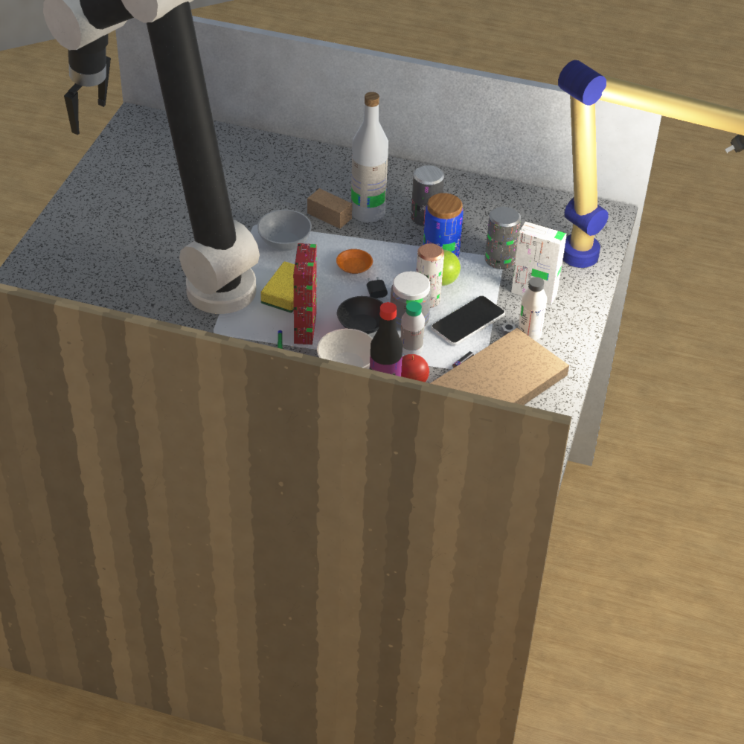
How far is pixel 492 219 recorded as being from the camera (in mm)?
3060

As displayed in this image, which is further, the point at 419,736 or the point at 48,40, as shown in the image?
the point at 48,40

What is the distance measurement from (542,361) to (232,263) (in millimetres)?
641

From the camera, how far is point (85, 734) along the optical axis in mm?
3308

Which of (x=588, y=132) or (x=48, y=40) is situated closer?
(x=588, y=132)

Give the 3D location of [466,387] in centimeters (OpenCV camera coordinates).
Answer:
(18.0, 2.9, 283.9)

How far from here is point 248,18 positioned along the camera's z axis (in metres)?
5.458

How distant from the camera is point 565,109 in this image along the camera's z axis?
126.25 inches

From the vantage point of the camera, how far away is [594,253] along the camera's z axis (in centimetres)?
312.9

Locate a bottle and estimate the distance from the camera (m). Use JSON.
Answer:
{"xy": [369, 165], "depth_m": 3.127}

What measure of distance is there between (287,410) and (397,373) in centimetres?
31.9

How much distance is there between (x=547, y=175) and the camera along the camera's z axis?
10.953ft

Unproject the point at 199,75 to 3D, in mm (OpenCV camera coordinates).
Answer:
(-318, -545, 2728)

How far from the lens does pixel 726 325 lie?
14.233 feet

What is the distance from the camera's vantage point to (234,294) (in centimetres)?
299.8

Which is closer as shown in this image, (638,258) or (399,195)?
(399,195)

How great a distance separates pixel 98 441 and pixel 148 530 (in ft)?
0.795

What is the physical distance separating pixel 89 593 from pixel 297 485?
687mm
